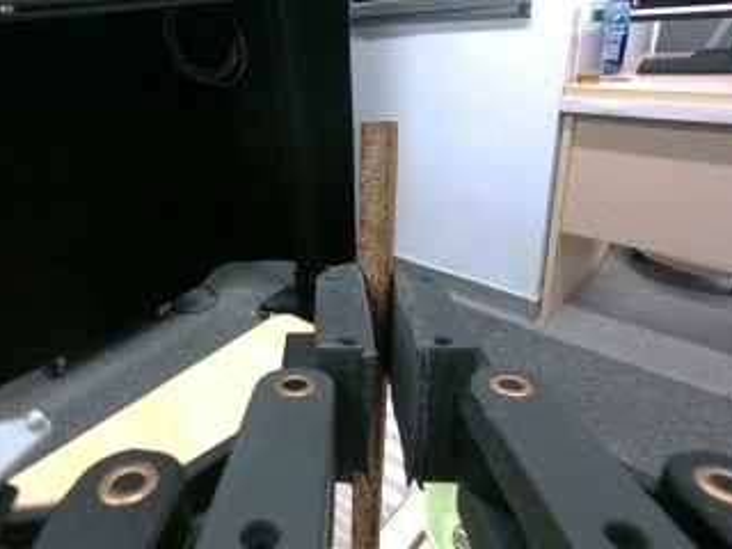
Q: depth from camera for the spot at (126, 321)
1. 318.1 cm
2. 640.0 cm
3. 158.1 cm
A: 3
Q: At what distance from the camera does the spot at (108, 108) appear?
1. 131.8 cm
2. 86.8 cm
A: 1
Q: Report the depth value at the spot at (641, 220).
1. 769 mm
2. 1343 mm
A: 2
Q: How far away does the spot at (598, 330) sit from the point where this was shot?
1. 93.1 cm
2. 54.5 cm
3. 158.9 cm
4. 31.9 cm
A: 3
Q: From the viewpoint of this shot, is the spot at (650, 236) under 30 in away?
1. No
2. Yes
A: 1
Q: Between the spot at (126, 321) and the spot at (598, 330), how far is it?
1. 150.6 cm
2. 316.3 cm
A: 1
